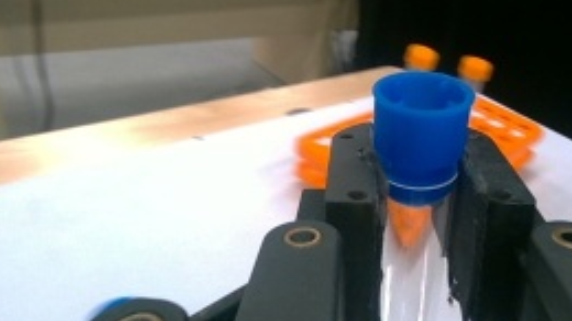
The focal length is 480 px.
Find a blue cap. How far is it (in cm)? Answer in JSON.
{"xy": [425, 150], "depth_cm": 8.9}
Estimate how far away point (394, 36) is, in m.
1.584
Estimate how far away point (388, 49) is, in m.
1.600
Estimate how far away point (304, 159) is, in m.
0.388
